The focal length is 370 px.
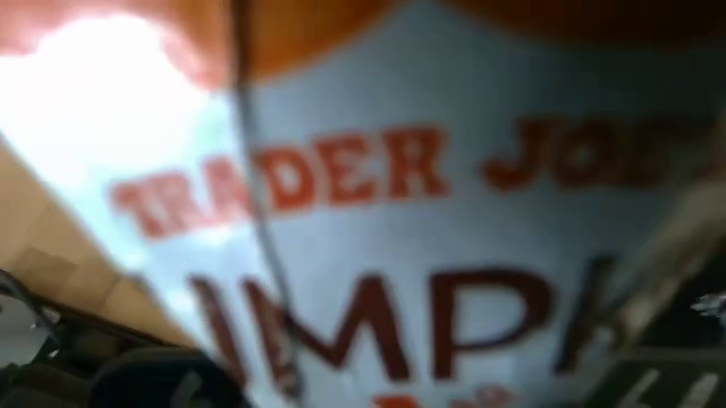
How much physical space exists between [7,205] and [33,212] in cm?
1.7

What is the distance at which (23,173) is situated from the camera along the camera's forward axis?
304 mm

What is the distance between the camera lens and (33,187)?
0.307 meters

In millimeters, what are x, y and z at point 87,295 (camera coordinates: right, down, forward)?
(-248, 78, 324)

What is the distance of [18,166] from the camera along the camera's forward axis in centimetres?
30.2

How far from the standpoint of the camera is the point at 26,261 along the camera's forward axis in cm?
30.4

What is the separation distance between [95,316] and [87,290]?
0.99 inches

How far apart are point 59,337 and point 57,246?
0.249ft

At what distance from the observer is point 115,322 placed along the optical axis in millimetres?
335

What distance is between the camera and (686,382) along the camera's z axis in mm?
36

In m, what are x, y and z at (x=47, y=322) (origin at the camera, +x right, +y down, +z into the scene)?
(-0.266, 0.096, 0.303)

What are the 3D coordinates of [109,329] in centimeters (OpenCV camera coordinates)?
(-23.0, 10.9, 32.7)

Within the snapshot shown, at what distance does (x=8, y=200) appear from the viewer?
0.299m

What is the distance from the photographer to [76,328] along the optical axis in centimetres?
30.2

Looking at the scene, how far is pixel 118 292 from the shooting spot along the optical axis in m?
0.334
